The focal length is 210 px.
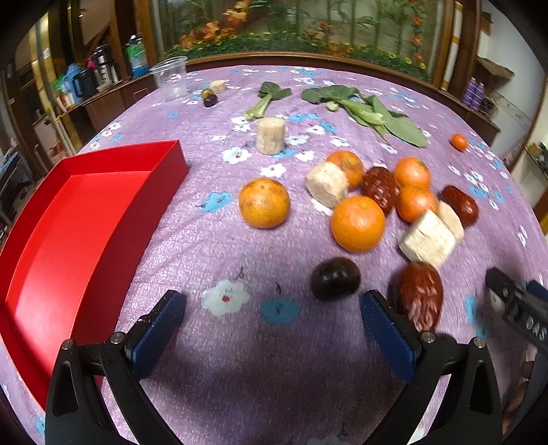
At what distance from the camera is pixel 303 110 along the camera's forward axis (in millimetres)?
259

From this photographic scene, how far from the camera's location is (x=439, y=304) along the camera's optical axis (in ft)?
0.26

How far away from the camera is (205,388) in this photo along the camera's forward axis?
0.08m

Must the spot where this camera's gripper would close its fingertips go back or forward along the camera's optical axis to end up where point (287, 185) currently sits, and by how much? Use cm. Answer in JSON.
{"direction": "forward", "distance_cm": 3.4}

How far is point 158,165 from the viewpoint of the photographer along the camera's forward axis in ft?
0.44

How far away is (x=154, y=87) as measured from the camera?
977mm

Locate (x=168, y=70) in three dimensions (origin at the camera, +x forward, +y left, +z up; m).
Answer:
(0.266, 0.191, 0.295)

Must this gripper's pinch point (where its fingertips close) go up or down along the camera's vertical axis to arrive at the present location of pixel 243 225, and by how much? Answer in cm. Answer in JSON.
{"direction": "up", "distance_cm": 3.8}

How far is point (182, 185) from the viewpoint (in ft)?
0.55

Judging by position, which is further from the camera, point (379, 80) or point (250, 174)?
point (379, 80)

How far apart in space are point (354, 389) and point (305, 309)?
0.05m

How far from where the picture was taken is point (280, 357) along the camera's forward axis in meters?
0.09

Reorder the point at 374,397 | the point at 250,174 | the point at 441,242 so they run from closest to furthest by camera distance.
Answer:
the point at 374,397 → the point at 441,242 → the point at 250,174

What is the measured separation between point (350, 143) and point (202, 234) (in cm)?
17.9

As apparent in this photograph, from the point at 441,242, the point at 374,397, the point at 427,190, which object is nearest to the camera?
the point at 374,397

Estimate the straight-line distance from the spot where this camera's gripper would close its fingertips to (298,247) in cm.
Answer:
2.9

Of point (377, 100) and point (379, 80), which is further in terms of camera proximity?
point (379, 80)

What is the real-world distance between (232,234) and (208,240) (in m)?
0.02

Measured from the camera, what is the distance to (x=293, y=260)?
12.7cm

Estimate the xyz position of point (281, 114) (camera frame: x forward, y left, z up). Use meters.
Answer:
(0.248, -0.011, 0.153)

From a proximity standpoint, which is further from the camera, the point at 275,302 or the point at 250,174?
the point at 250,174

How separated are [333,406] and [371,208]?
0.367 feet

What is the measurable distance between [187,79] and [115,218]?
48.6cm

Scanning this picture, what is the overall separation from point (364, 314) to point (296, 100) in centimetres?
31.2

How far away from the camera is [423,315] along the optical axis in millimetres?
80

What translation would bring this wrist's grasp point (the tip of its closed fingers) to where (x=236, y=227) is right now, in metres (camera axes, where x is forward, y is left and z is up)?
(0.011, 0.025, 0.037)

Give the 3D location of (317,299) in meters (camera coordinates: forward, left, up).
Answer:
(0.110, -0.025, -0.038)
